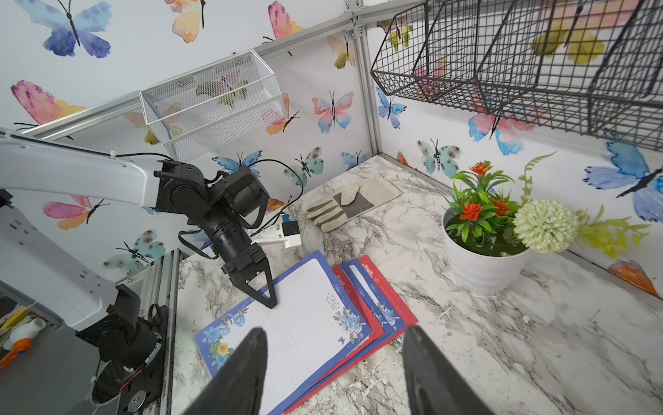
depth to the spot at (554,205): 303 mm
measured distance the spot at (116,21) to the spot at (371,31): 590 mm
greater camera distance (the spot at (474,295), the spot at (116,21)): the spot at (116,21)
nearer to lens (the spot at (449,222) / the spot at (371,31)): the spot at (449,222)
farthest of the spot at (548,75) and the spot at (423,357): the spot at (548,75)
